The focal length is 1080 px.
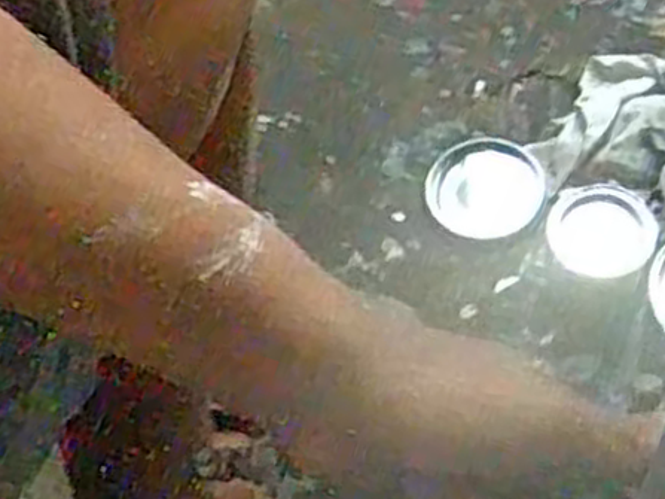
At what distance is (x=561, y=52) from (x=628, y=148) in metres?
0.141

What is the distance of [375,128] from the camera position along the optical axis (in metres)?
0.889

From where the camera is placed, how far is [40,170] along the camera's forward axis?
31.2cm

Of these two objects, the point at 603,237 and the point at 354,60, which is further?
the point at 354,60

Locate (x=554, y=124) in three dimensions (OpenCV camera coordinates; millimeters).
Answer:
(178, -100, 857)

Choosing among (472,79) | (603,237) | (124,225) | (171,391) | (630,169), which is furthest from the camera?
(472,79)

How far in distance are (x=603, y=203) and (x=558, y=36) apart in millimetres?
248

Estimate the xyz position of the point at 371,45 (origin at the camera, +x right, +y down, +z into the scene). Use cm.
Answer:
(3.4, -18.0, 95.4)

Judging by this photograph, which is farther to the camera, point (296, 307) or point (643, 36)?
point (643, 36)

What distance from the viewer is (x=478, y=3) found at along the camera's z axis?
94.3 cm

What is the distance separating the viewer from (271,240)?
0.339m

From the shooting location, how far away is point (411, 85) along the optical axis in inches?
36.31

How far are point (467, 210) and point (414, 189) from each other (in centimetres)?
4.6

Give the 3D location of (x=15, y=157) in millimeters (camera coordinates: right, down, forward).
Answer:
(-88, -26, 309)

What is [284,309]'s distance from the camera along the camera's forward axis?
1.102 feet

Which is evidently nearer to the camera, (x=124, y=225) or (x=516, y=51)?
(x=124, y=225)

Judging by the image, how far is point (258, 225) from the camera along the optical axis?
1.106ft

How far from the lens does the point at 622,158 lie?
81.0 cm

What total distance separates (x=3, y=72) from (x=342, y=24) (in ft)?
2.271

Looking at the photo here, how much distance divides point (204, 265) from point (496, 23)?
26.04 inches

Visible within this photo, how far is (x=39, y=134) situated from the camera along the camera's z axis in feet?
1.015

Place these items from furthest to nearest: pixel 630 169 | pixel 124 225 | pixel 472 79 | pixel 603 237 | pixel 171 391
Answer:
1. pixel 472 79
2. pixel 630 169
3. pixel 603 237
4. pixel 171 391
5. pixel 124 225

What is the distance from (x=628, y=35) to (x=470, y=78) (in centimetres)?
14.3
